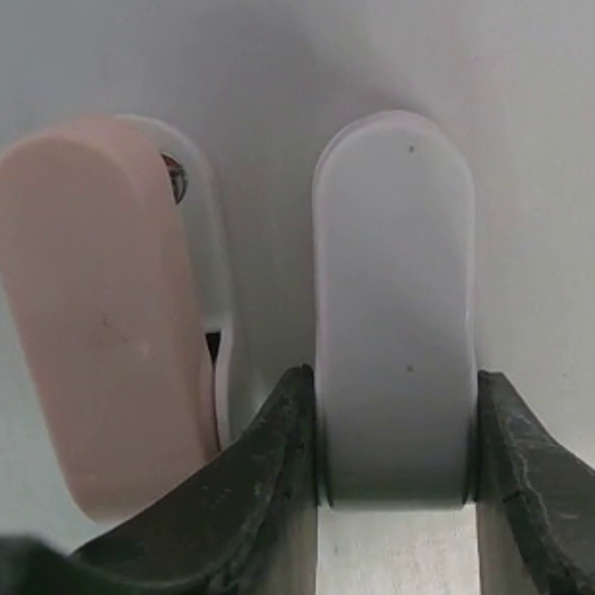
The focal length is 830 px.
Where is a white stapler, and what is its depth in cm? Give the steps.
Pixel: (395, 309)
Endpoints: (392, 110), (397, 509)
Size in pixels = √((397 − 392)² + (509 − 110)²) = 399 px
True size ≈ 5.9 cm
Distance from the camera = focal length × true size ÷ size in pixels = 830 × 5.9 ÷ 399 = 12.3 cm
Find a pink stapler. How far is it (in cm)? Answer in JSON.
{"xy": [103, 318], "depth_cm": 11.2}
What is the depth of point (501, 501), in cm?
10.6
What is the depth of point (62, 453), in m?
0.120
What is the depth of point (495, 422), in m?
0.118
